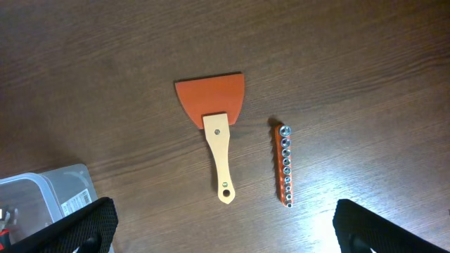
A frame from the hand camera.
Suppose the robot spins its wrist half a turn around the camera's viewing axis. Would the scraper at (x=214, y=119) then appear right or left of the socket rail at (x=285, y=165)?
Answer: Right.
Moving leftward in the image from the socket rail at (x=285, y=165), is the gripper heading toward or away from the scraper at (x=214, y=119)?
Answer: Toward.
